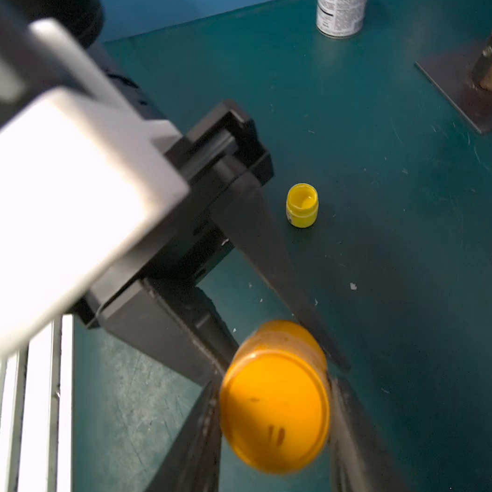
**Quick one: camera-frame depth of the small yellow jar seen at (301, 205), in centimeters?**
About 31.9 cm.

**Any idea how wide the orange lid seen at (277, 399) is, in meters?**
About 0.029 m.

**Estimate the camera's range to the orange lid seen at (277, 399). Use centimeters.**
About 8.5 cm.

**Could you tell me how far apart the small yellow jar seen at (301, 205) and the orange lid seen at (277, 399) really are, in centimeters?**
About 24.4 cm.

